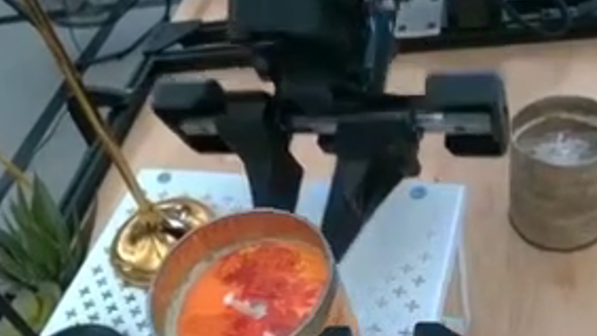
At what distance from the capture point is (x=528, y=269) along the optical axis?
500 millimetres

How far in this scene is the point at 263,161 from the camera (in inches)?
13.57

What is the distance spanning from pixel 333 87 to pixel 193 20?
557mm

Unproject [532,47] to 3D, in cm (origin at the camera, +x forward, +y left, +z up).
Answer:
(69.5, -23.5, 12.0)

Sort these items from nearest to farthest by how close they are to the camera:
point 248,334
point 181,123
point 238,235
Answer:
point 248,334
point 238,235
point 181,123

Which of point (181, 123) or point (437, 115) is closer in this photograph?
point (437, 115)

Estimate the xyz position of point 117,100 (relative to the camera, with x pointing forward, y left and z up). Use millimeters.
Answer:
(759, 197, 72)

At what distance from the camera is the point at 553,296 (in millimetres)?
476

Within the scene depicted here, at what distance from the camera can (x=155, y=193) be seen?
45.0cm

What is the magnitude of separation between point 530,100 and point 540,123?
15.2cm

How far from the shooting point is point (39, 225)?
493mm

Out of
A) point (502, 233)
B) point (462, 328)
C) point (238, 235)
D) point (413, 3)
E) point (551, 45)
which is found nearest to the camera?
point (238, 235)

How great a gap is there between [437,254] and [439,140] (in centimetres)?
28.1

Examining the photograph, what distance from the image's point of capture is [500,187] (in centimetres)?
56.6

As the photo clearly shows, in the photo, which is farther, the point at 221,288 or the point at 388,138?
the point at 388,138

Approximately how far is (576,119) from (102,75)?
2.315 metres

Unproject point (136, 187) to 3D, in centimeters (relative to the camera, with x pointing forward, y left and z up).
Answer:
(37.8, 8.9, -1.1)

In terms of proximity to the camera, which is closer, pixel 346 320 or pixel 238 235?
pixel 346 320

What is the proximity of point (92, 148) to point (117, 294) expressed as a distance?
0.341 metres

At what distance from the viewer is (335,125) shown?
333mm

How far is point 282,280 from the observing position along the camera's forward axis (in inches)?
10.56

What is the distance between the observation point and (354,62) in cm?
33.4

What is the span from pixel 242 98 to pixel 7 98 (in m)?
2.456
